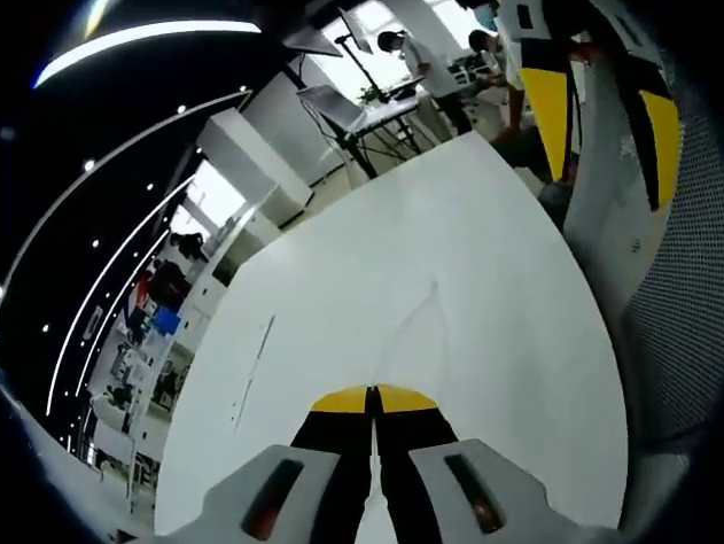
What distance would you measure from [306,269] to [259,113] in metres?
5.12

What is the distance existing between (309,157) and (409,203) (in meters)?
4.90

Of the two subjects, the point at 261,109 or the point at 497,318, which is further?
the point at 261,109

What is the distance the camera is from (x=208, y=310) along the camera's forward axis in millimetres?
2128

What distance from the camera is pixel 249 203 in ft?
14.56

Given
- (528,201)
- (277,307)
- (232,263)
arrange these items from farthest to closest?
(232,263) → (277,307) → (528,201)

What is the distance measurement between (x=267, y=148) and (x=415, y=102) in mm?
4444

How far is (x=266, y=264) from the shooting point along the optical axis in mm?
867

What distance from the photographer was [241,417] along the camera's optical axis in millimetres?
380

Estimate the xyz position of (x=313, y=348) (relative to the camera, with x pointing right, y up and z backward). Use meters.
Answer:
(-0.081, -0.127, -0.387)

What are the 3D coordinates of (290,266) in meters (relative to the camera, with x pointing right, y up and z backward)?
(-0.207, 0.015, -0.688)

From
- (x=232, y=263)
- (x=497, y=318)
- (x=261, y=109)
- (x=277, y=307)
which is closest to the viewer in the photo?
(x=497, y=318)

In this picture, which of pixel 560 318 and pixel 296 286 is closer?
pixel 560 318

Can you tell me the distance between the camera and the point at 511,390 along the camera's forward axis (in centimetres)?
17.2

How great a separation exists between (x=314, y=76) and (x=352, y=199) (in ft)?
14.27

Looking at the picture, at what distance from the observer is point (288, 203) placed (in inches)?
170.52

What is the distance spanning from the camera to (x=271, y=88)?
3609mm

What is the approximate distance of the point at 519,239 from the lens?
26.8 cm

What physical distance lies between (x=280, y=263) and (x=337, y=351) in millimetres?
504

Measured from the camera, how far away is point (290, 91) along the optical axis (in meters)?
3.64

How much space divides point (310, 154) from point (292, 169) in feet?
1.70

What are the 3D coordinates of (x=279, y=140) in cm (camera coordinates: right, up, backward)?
(-175.7, 277.1, -439.7)
